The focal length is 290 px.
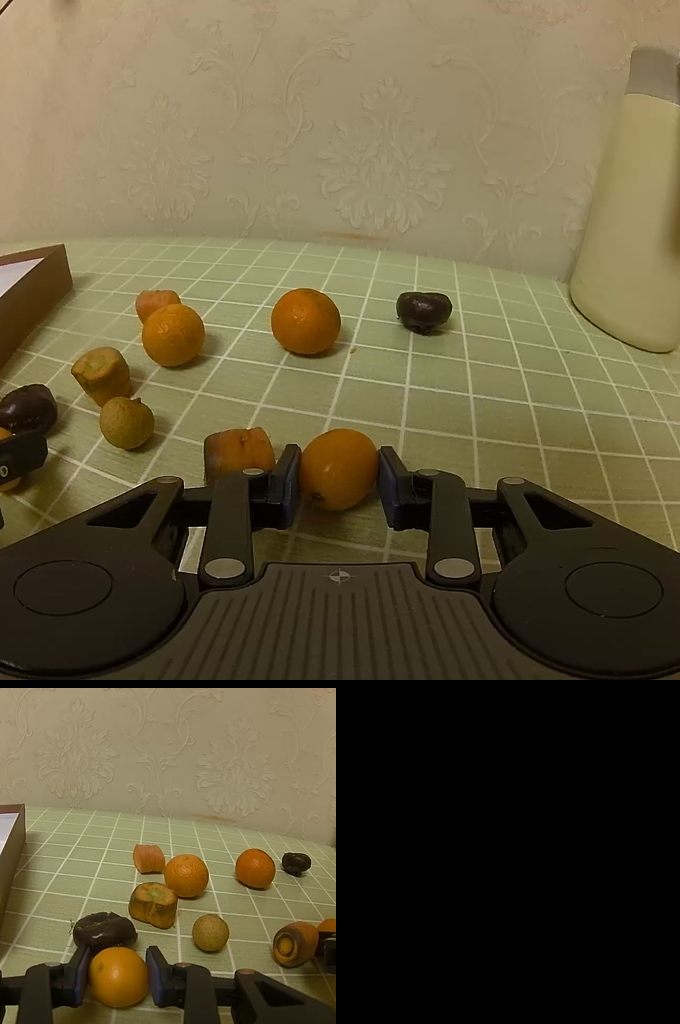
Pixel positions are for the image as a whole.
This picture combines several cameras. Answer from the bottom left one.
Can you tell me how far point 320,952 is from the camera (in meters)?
0.184

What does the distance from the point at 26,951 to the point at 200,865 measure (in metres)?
0.157

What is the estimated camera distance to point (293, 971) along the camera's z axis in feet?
0.610

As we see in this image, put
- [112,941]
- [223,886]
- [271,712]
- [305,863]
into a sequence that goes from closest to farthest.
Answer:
[112,941] → [223,886] → [305,863] → [271,712]

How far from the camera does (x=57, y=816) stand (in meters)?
0.398

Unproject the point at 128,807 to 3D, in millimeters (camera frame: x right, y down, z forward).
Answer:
(-64, -81, 480)

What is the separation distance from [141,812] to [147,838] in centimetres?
12.2

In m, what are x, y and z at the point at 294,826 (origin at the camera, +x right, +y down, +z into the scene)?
(0.237, -0.058, 0.504)

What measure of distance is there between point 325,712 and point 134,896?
47.7 centimetres

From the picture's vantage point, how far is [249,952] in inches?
7.91

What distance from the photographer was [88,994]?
5.66 inches

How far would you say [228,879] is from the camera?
0.302 meters

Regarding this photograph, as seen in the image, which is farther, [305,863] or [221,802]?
[221,802]

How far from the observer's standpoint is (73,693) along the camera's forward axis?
1.302 ft

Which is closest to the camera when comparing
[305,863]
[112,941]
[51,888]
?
[112,941]

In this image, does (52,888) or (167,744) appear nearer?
(52,888)

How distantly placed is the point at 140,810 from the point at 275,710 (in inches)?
11.62

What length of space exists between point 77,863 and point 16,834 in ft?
0.229

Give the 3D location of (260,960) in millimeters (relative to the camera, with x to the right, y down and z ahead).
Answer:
(69, 73, 194)

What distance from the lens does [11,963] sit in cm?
15.1

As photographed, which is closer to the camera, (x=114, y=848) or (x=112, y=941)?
(x=112, y=941)

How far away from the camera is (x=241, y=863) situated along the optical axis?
11.41 inches

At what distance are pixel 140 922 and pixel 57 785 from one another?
0.338 metres
